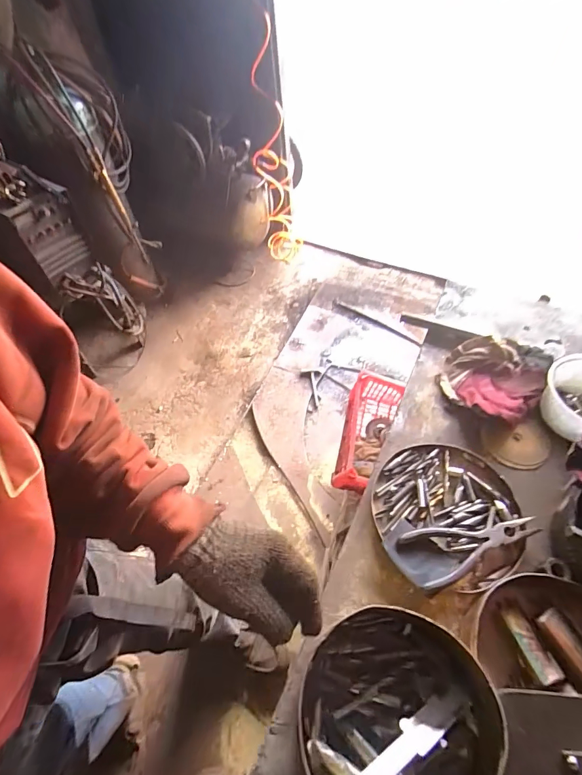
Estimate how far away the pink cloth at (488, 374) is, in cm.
65.9
